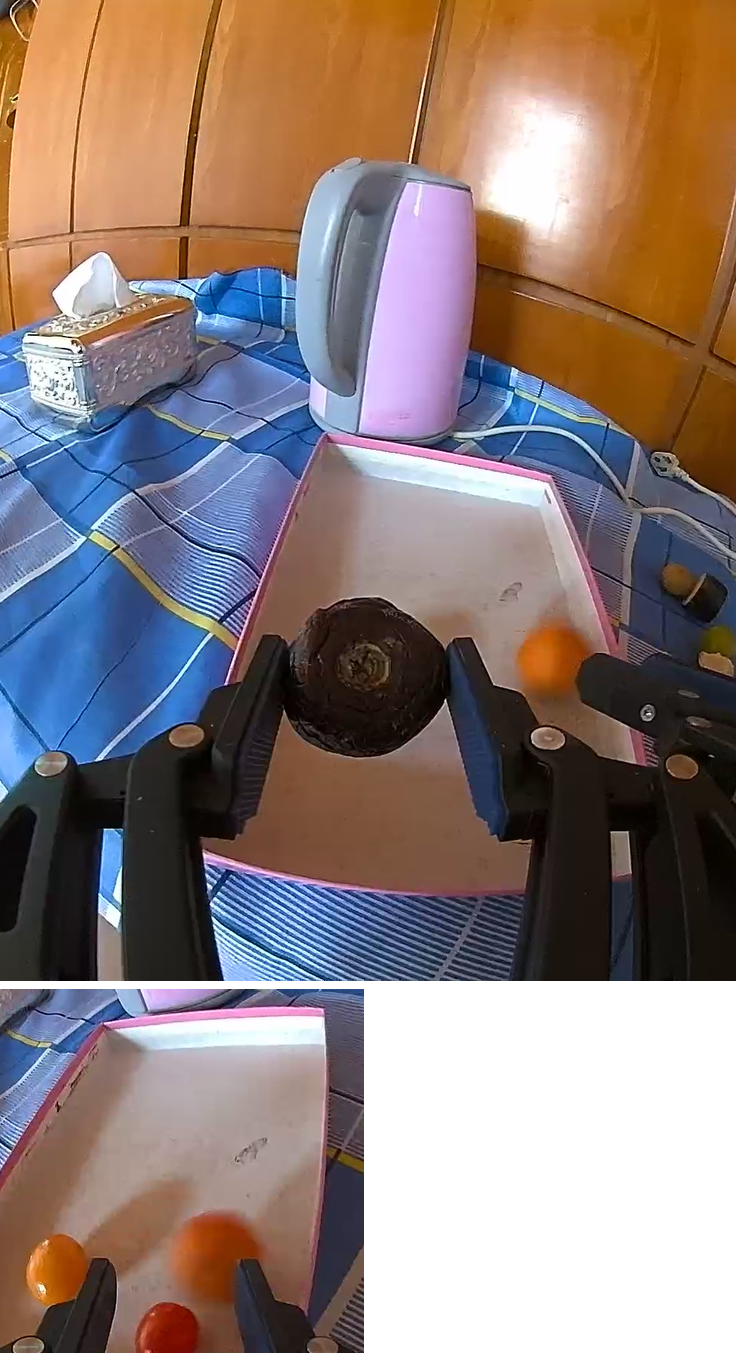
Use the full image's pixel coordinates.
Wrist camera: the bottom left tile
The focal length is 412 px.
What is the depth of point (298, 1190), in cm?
21.0
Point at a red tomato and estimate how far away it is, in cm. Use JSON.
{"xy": [167, 1335], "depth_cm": 15.7}
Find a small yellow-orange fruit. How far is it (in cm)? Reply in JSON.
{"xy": [57, 1269], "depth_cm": 19.0}
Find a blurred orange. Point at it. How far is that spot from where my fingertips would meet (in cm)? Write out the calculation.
Where the fingertips would meet: pixel (175, 1272), depth ≈ 12.9 cm
Blurred orange: pixel (213, 1256), depth ≈ 17.3 cm
Ahead = object depth − fingertip depth = 17.3 − 12.9 = 4.4 cm
Right of the fingertips ≈ 1.7 cm
Down from the fingertips ≈ 0.5 cm
Distance = √(ahead² + right² + down²) = √(4.4² + 1.7² + 0.5²) = 4.7 cm
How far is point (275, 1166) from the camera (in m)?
0.22
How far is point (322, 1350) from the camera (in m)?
0.07
